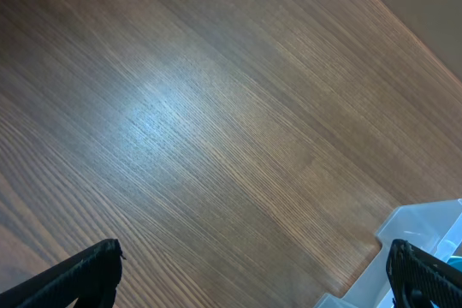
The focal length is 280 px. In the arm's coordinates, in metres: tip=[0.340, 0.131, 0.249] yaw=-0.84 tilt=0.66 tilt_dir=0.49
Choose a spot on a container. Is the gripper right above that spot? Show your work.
Container: pixel (427, 226)
Spot straight below the gripper: (217, 218)
Error right in the image: about 0.271 m
Error up in the image: about -0.009 m
Image right, in the arm's axes = (cos(yaw), sin(yaw)) = (cos(-0.84), sin(-0.84)) = (0.667, -0.745)
Image up, in the arm's axes = (-sin(yaw), cos(yaw)) = (0.745, 0.667)
Move = error right * image right + error up * image up = 0.271 * (0.667, -0.745) + (-0.009) * (0.745, 0.667) = (0.174, -0.208) m
New position = tip + move = (0.340, 0.131) + (0.174, -0.208) = (0.514, -0.077) m
Length of the move = sqrt(0.174^2 + (-0.208)^2) = 0.271 m
Lined up (within 0.02 m)? 0.271 >= 0.02, so no
